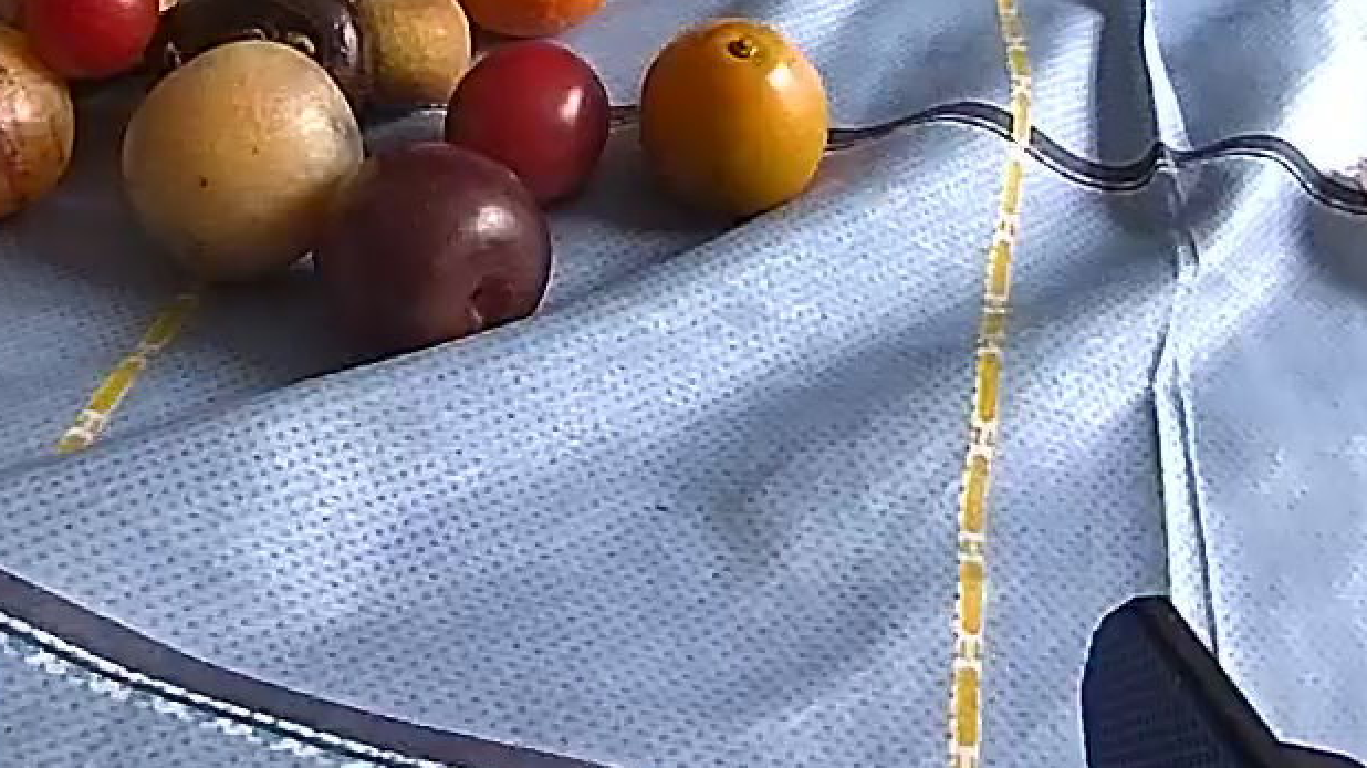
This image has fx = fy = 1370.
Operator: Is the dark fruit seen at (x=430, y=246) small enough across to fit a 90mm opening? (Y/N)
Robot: Y
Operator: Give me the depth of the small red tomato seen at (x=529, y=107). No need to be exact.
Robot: 260mm
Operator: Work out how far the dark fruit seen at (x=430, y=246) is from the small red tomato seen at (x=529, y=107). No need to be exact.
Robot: 47mm
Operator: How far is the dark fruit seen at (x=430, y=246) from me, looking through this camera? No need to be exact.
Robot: 224mm
